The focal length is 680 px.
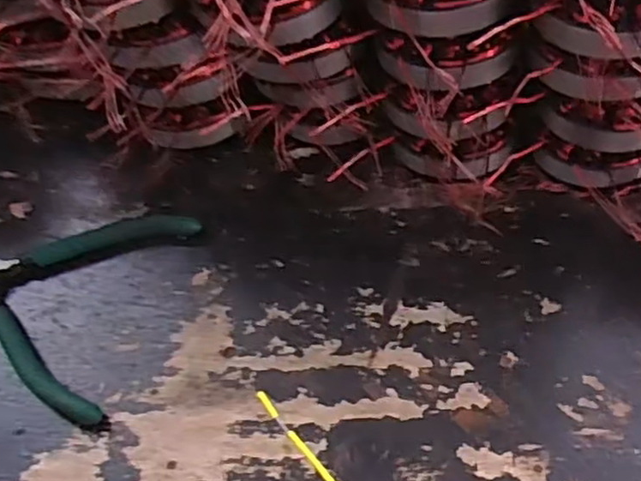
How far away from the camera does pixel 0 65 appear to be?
0.490 metres

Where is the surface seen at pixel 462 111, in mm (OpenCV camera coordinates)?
(84, -75, 394)

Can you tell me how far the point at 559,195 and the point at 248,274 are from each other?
0.654ft

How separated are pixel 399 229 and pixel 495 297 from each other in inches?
3.02

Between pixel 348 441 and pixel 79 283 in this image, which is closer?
pixel 348 441

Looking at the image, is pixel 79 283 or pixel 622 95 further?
pixel 79 283

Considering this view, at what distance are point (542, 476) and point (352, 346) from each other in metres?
0.125

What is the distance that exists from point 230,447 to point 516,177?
23.8cm

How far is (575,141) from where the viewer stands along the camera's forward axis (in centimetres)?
38.7

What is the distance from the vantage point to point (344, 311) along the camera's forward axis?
400 millimetres

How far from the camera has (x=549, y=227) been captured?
15.92 inches

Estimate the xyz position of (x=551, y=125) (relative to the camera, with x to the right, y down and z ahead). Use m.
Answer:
(0.138, -0.069, 0.393)

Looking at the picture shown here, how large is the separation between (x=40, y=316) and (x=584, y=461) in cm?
31.9

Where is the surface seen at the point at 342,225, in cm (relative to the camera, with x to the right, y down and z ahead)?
(1.6, -0.8, 43.5)

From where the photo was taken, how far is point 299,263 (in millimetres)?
424

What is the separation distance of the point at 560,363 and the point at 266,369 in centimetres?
16.2

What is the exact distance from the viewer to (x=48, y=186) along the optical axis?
1.634ft

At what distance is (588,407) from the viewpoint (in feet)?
1.101

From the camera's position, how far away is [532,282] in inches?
15.16

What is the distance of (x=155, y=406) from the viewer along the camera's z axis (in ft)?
1.274
